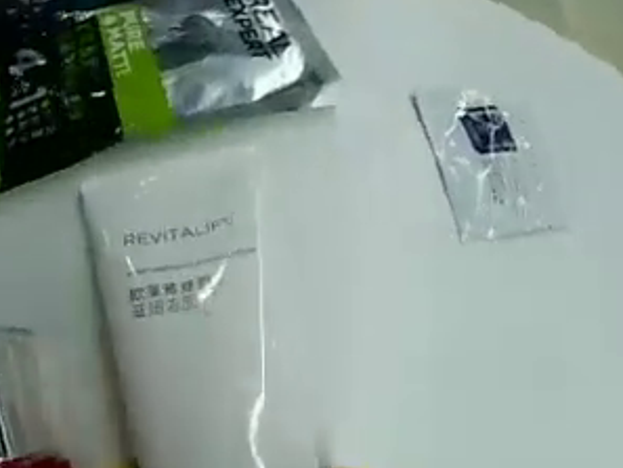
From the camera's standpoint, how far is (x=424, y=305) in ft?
0.48

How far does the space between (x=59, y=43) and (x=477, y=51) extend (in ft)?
0.61

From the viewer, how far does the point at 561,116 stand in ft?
0.63

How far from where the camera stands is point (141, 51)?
0.505 feet

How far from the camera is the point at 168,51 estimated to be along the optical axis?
6.13 inches

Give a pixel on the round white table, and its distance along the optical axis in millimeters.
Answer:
(567, 416), 145 millimeters

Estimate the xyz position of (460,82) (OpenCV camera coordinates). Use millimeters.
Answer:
(67, -67, 181)

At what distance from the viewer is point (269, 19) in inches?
6.66

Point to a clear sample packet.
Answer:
(483, 164)

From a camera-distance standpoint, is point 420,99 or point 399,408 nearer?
point 399,408

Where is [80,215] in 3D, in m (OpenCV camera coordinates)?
(-0.075, -0.008, 0.132)

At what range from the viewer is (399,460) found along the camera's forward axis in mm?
128

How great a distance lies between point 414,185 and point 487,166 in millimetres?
37

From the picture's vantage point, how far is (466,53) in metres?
0.19

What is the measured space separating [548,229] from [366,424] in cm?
11.0

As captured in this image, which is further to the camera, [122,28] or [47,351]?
[122,28]

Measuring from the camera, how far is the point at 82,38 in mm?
152

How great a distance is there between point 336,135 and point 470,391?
0.334ft

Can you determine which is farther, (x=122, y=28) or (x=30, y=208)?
(x=122, y=28)
